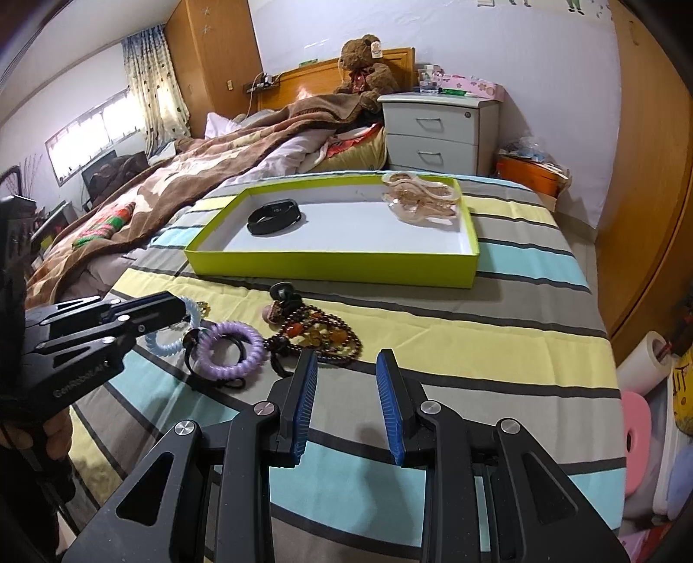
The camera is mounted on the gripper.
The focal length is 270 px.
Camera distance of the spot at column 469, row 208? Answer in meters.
0.282 m

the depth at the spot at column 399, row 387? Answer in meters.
0.089 m

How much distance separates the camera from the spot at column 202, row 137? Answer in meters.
1.946 m

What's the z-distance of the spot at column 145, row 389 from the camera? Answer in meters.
0.166 m

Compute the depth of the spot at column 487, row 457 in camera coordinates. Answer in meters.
0.060 m

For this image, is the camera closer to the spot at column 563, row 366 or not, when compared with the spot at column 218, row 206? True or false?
true

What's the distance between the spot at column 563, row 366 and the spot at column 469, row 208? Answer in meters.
0.212 m

